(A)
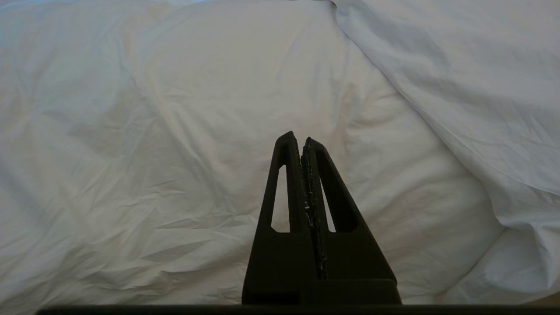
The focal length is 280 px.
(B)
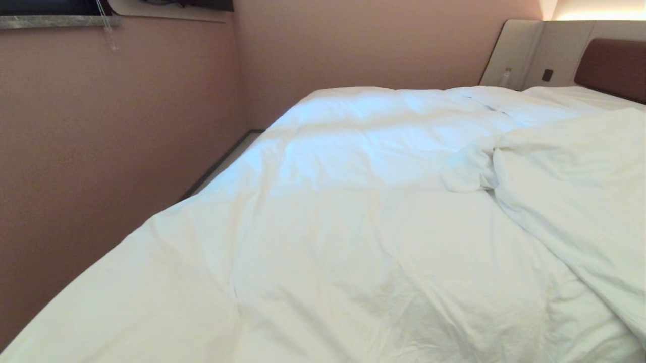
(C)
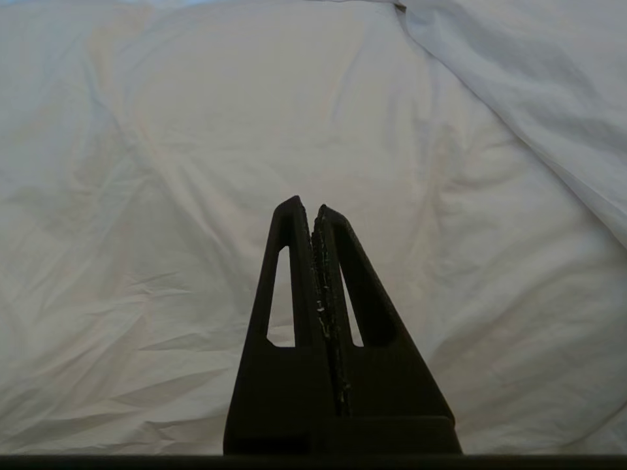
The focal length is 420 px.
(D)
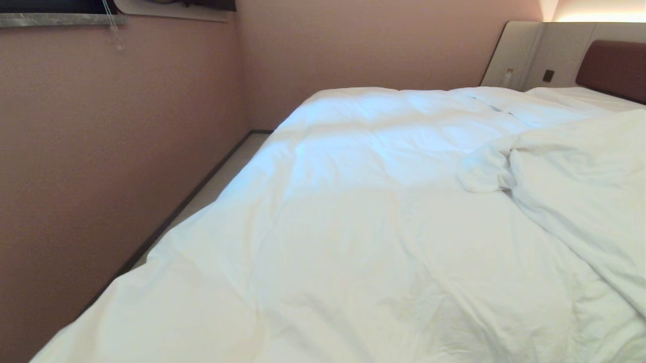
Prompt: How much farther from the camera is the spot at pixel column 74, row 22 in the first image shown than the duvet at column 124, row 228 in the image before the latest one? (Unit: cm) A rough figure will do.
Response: 8

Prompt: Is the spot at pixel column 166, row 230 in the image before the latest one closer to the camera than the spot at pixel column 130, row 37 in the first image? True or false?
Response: True

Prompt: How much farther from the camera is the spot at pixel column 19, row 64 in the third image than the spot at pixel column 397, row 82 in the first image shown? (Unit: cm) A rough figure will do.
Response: 6

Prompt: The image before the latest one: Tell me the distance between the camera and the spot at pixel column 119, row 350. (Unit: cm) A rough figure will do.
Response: 34

